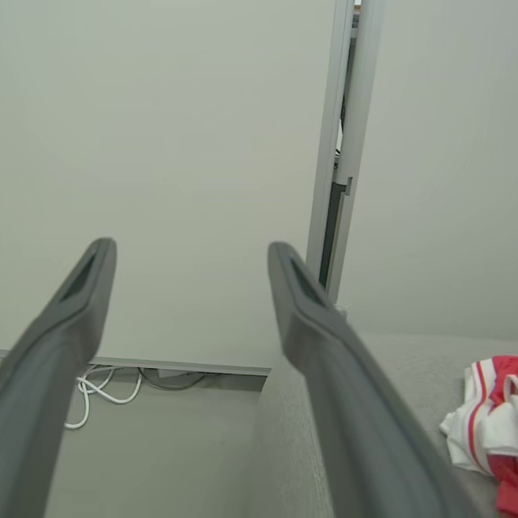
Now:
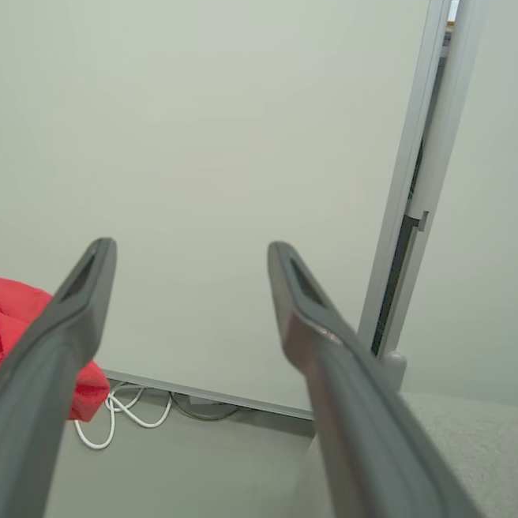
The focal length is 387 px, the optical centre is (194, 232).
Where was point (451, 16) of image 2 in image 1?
[357, 0]
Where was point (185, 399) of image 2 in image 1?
[155, 373]
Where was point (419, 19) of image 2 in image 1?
[329, 4]
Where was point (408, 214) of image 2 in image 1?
[335, 181]
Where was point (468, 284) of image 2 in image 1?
[393, 238]
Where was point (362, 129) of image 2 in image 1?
[288, 108]
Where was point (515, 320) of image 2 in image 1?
[435, 266]
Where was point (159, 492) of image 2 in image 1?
[137, 458]
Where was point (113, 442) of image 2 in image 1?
[88, 421]
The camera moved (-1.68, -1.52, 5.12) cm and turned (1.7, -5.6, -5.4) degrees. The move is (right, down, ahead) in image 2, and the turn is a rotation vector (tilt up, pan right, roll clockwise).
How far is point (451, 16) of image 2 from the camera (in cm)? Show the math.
Match in image 1: (357, 0)
Lens distortion: too large to triangulate
Depth ~ 54.9 cm
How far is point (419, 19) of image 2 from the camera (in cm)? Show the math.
Match in image 1: (329, 4)
Lens distortion: too large to triangulate
Depth ~ 54.8 cm
